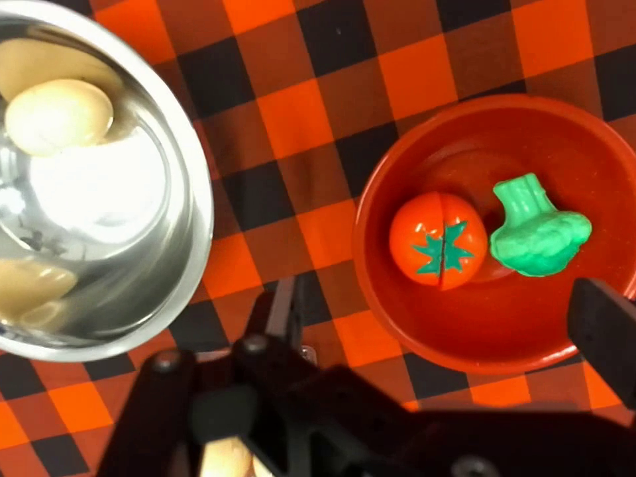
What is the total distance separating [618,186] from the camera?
0.856 feet

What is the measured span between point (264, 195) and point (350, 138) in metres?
0.070

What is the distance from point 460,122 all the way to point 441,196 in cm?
4.6

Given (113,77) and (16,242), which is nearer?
(113,77)

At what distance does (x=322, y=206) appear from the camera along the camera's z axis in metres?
0.330

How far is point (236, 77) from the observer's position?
0.313m

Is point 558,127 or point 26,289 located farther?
point 26,289

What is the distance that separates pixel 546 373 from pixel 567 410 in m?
0.035

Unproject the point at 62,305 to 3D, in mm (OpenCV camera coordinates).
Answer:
(-164, 43, 323)

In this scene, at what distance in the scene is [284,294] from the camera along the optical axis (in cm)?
14.4

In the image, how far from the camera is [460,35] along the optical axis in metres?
0.290

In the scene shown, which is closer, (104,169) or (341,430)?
(341,430)

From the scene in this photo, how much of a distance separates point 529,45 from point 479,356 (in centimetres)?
19.3

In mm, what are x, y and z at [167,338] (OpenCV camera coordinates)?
(-113, 76, 375)

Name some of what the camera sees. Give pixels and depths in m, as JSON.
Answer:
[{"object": "red toy tomato", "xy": [437, 240], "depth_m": 0.280}, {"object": "silver dish", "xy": [199, 259], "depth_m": 0.269}, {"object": "orange bowl", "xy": [499, 324], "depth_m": 0.319}, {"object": "pale tan egg", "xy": [59, 116], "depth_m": 0.293}, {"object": "green toy broccoli", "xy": [536, 228], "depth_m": 0.272}]

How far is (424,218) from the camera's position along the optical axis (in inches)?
11.08

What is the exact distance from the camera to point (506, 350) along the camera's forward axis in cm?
30.6

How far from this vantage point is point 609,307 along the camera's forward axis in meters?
0.134
